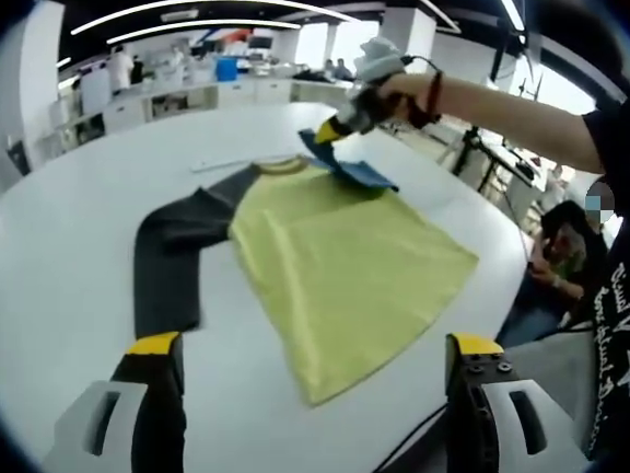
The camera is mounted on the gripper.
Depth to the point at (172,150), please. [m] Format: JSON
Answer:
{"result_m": 0.502}
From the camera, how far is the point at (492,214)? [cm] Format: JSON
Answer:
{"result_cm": 51.7}
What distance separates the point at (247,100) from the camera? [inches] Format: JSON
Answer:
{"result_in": 77.8}
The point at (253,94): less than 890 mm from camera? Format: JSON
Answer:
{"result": false}
